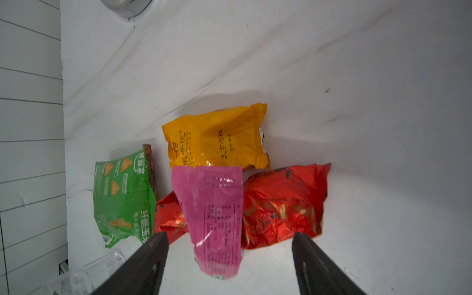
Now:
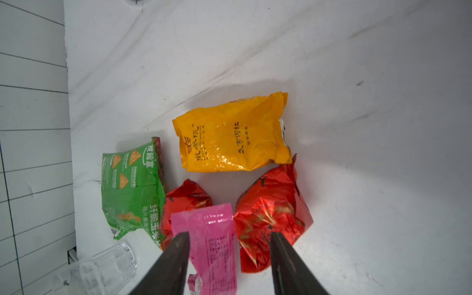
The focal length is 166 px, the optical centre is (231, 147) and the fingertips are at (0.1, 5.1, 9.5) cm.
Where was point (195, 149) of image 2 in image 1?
[182, 154]
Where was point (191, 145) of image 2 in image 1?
[178, 150]
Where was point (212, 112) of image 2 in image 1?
[198, 119]
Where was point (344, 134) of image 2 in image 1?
[316, 137]
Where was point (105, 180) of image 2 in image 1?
[97, 187]
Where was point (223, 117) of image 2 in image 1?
[208, 125]
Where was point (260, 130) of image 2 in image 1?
[242, 138]
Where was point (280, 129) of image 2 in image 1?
[260, 137]
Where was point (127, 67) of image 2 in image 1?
[120, 79]
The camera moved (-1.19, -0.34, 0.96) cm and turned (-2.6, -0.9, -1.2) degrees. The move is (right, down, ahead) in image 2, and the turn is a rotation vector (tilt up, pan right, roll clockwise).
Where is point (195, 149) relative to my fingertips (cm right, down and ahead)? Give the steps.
Same point in image 1: (182, 154)
Lens distortion: small
Corrected for the turn = (182, 154) rotated by (2.6, 0.9, 1.2) degrees = (185, 145)
Disparity in x = 185 − 195 = -10 px
Pixels from centre = 185 − 231 = -46 px
Depth = (focal length × move right − pixels from centre × move ahead) ÷ disparity = (166 × (-1.19) − (-46) × 0.96) ÷ (-10) = (-197.54 − (-44.16)) ÷ (-10) = -153.38 ÷ (-10) = 15.3 cm
Right of the camera = (x − centre x) × depth ÷ focal length = (195 − 231) × 15.3 ÷ 166 = -3.3 cm
Down from the camera = (y − centre y) × depth ÷ focal length = (149 − 147) × 15.3 ÷ 166 = 0.2 cm
Offset = (right, down, depth) − fingertips = (-3.3, 0.2, 15.3) − (0.1, 5.1, 9.5) = (-3.4, -4.9, 5.8) cm
Is that point where the fingertips would close? no
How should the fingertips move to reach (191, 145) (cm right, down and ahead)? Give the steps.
Same point in image 1: (178, 150)
Lens distortion: small
Corrected for the turn = (178, 150) rotated by (2.6, 0.9, 1.2) degrees = (181, 141)
Disparity in x = 181 − 191 = -10 px
Pixels from centre = 181 − 231 = -50 px
Depth = (focal length × move right − pixels from centre × move ahead) ÷ disparity = (166 × (-1.19) − (-50) × 0.96) ÷ (-10) = (-197.54 − (-48)) ÷ (-10) = -149.54 ÷ (-10) = 15.0 cm
Right of the camera = (x − centre x) × depth ÷ focal length = (191 − 231) × 15.0 ÷ 166 = -3.6 cm
Down from the camera = (y − centre y) × depth ÷ focal length = (145 − 147) × 15.0 ÷ 166 = -0.2 cm
Offset = (right, down, depth) − fingertips = (-3.6, -0.2, 15.0) − (0.1, 5.1, 9.5) = (-3.7, -5.3, 5.5) cm
Is that point where the fingertips would close? no
